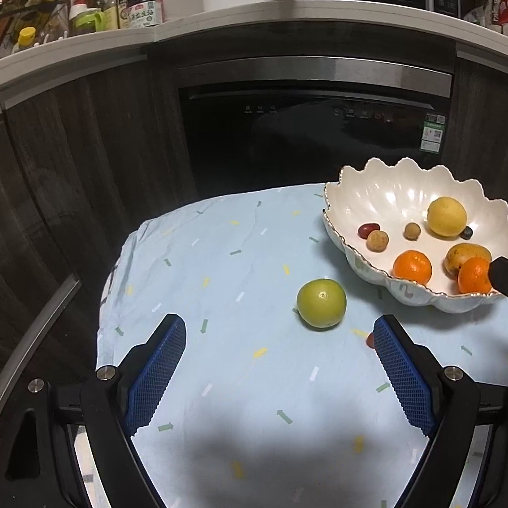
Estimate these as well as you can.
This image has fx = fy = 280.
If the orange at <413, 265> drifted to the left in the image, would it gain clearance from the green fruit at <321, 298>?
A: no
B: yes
A
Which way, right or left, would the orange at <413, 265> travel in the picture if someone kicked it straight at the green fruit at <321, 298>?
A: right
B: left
B
